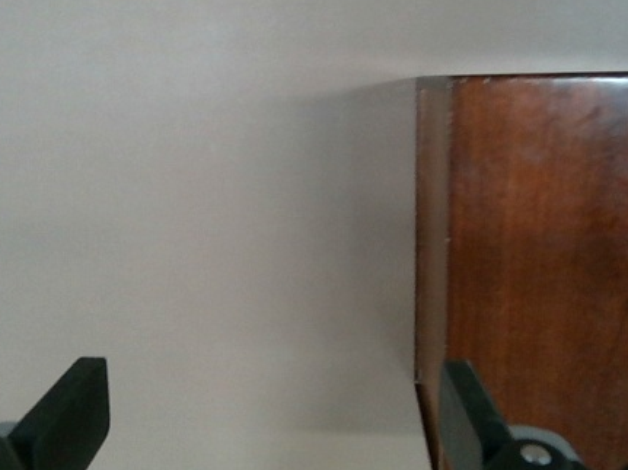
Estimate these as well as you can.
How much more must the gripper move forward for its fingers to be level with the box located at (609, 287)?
22.4 cm in the pointing direction.
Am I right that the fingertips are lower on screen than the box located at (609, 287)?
Yes.
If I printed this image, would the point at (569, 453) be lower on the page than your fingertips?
Yes.
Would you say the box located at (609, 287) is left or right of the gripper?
Right.
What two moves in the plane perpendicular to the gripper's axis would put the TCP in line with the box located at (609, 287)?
Shift 21.9 cm to the right and 3.5 cm down.
